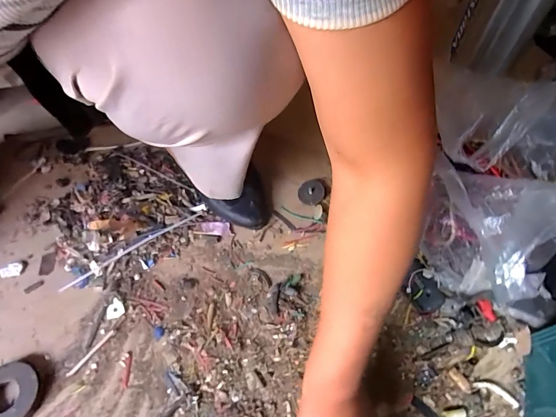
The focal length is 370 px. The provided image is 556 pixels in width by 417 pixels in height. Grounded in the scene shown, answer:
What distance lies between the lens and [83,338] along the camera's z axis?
46.2cm

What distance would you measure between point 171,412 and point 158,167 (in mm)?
332

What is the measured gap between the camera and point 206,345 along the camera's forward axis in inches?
17.69

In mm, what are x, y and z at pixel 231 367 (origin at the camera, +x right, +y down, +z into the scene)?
(-52, 182, 436)

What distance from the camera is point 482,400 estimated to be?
16.00 inches

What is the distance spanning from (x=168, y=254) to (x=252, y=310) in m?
0.14

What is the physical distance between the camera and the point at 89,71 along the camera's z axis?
20.1 cm

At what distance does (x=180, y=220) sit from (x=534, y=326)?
0.48 m

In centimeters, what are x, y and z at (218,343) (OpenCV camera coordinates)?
(-6.9, 15.9, 44.9)

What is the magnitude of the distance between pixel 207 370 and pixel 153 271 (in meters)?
0.14

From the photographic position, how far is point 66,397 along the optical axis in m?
0.43

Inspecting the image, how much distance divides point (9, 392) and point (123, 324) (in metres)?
0.12

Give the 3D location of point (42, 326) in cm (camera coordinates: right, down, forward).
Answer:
(-27.8, 13.9, 47.2)

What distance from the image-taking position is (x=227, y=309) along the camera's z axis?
471 millimetres

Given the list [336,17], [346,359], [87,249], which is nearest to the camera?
[336,17]

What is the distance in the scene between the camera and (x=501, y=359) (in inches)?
16.89

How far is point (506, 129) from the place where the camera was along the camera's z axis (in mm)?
420

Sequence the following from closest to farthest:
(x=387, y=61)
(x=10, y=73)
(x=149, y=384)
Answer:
(x=387, y=61) → (x=10, y=73) → (x=149, y=384)

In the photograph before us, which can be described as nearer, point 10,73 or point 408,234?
point 408,234

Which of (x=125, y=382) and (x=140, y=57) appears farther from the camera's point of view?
(x=125, y=382)

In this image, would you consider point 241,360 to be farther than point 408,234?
Yes

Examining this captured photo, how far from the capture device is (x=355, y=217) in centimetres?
25.9

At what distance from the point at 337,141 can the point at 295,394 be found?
31.3cm
